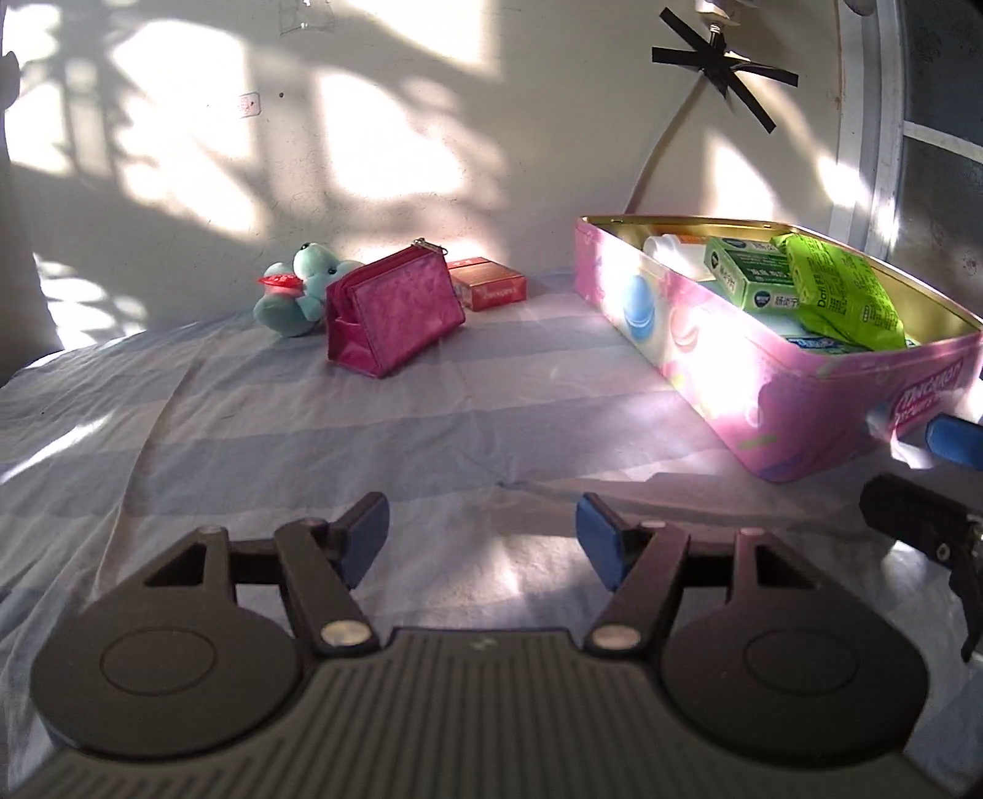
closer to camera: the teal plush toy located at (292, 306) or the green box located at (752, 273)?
green box
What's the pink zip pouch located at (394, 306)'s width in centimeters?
6.9
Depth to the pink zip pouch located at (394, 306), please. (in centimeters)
29.9
